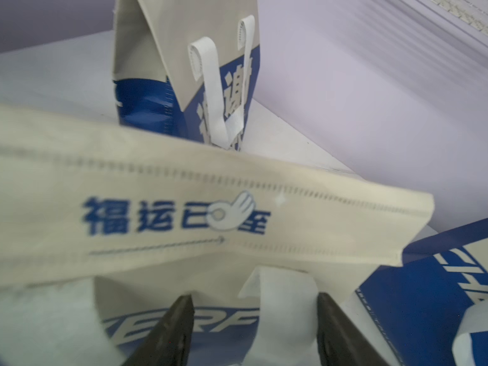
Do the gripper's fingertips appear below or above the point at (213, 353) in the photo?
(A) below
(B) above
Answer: (B) above
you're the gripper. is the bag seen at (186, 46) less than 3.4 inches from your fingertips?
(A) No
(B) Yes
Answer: (A) No
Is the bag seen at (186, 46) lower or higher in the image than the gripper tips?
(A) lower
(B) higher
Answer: (B) higher
